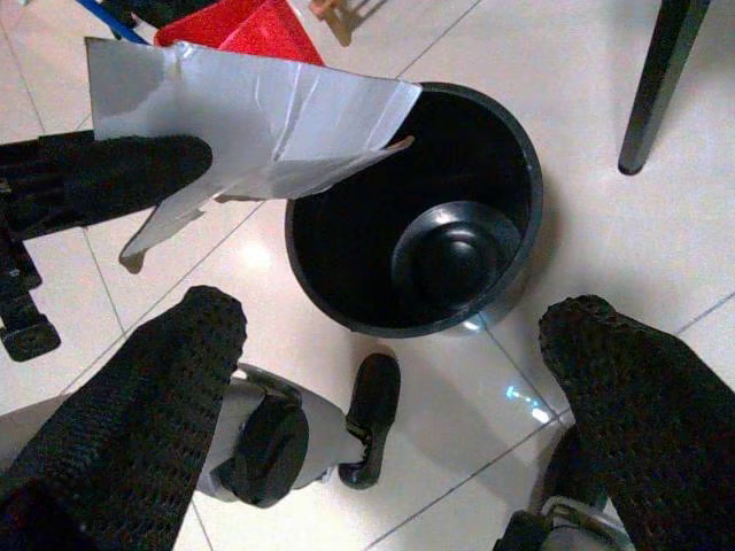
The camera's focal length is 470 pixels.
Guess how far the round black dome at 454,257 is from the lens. Looking through the camera, the round black dome at 454,257 is about 25.8 inches away.
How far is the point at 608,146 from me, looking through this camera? From where the picture was taken, the point at 608,146 is about 23.7 inches away.
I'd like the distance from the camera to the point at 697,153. The z-distance from the camera to the point at 697,153 is 22.2 inches.
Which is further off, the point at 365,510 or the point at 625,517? Of the point at 365,510 and the point at 625,517, the more distant from the viewpoint is the point at 365,510.
